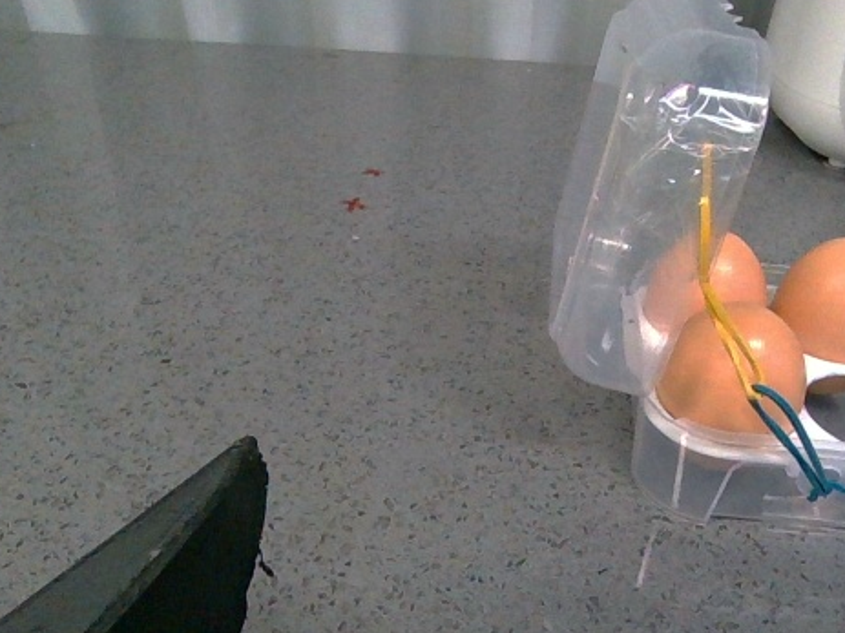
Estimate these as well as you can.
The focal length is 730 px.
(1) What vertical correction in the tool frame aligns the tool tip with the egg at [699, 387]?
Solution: Down: 0.053 m.
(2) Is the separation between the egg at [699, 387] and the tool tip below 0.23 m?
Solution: Yep.
